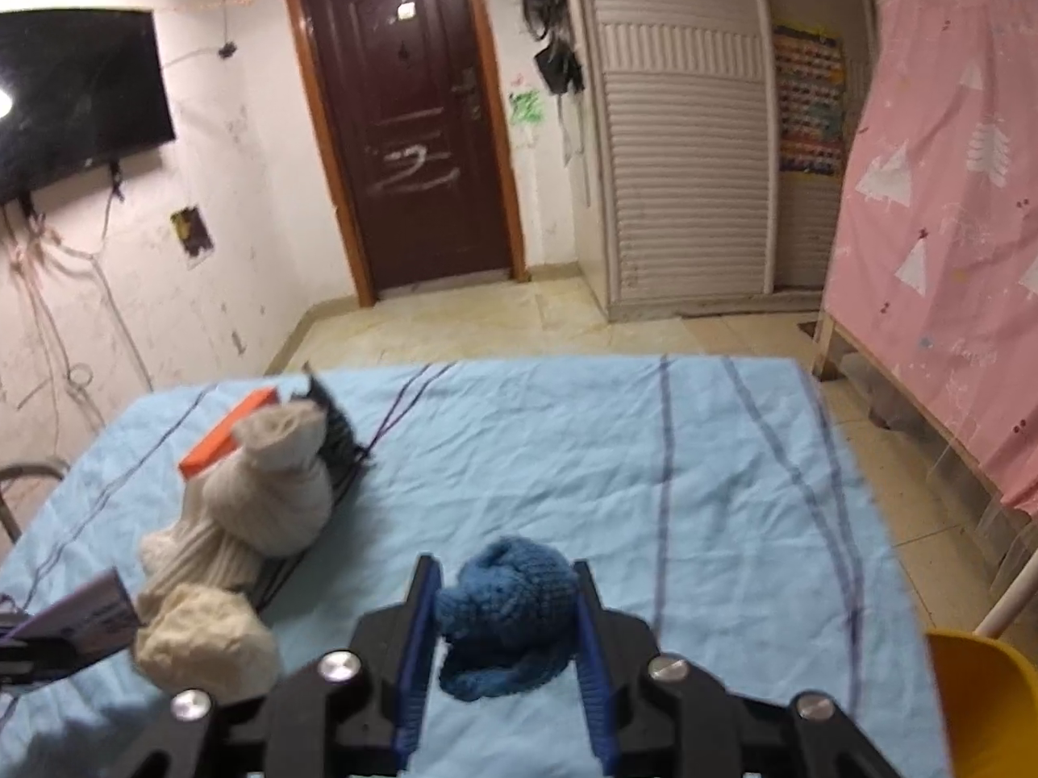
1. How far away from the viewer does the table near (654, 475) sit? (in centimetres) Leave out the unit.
23.5
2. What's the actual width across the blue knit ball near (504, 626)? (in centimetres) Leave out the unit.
3.1
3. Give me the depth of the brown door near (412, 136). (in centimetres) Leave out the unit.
203.8
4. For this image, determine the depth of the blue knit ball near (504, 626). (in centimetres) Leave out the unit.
9.9
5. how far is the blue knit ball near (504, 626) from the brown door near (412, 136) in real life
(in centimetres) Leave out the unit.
255.6
